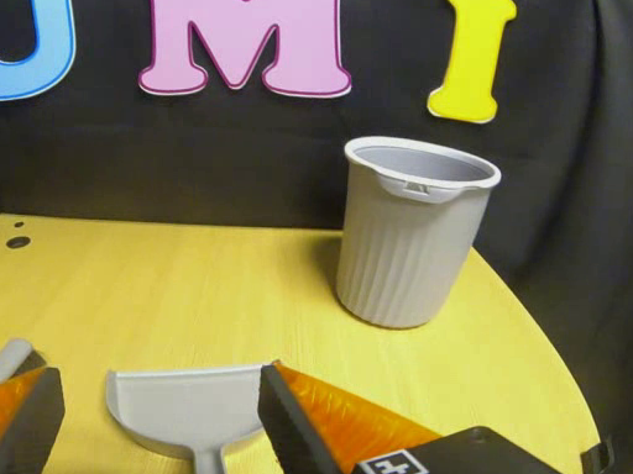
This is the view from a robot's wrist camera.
Tell me how far into the scene the desktop at (x=166, y=295) sits, measured from the camera. Report lengths in inches. Just the number. Answer: 22.2
Looking at this photo, what's the depth of the ribbed grey garbage bin at (x=411, y=233) in inches? Just the number. Answer: 19.4
How much distance separates the camera from point (x=310, y=354) in inches? Just the number. Answer: 19.9
does the grey dustpan at (x=188, y=412) exceed 6.3 inches in distance from the camera Answer: yes
closest to cam between point (x=470, y=138) and point (x=466, y=222)? Answer: point (x=466, y=222)
How far is point (x=153, y=153) beyond point (x=407, y=220) as seen from the camera in inches? Just the number. Answer: 6.4
Depth comparison between point (x=188, y=20) and point (x=219, y=256): which is farther? Answer: point (x=219, y=256)
Distance from the grey dustpan at (x=188, y=412) to point (x=407, y=220) in inches? Just the number. Answer: 13.8
